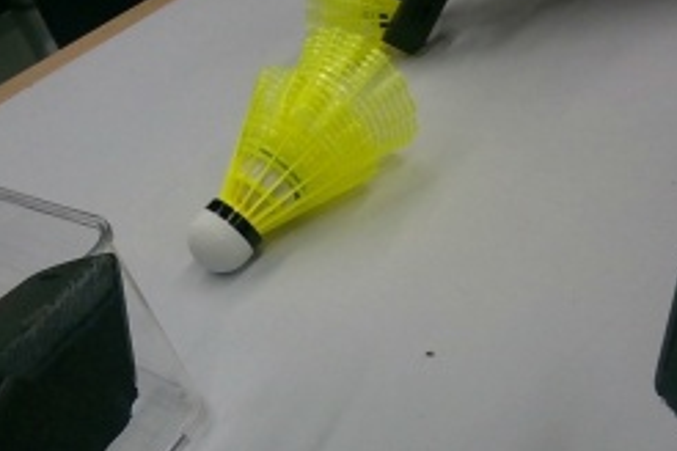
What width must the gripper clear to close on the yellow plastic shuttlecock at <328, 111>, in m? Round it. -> ~0.05 m.
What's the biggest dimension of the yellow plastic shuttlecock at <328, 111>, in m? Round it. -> ~0.11 m.
